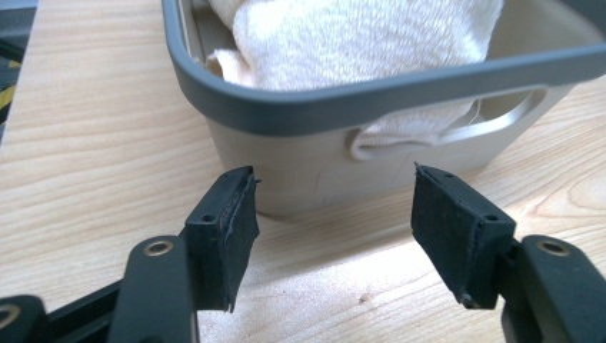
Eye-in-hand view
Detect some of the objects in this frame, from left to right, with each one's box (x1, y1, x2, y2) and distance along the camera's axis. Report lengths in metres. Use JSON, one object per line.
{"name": "gray plastic bin", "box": [163, 0, 606, 216], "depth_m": 0.108}
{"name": "white towel", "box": [209, 0, 503, 147], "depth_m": 0.122}

